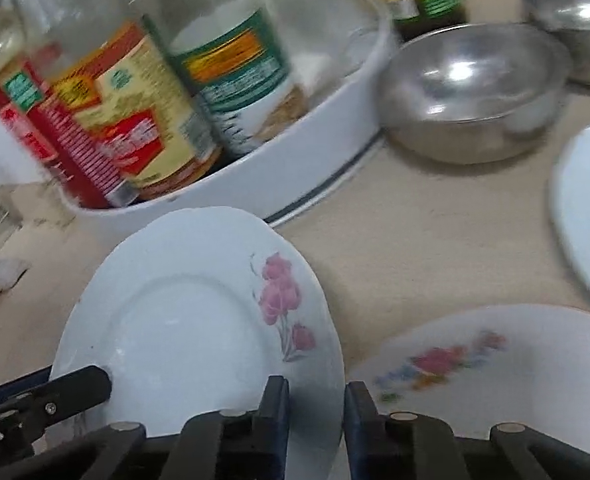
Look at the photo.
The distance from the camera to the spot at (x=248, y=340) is 175 millimetres.
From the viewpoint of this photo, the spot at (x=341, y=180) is 316 millimetres away.
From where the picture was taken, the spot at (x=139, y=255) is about 213 millimetres away.
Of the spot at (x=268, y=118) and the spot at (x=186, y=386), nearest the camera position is the spot at (x=186, y=386).
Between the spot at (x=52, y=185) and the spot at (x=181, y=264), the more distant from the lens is the spot at (x=52, y=185).
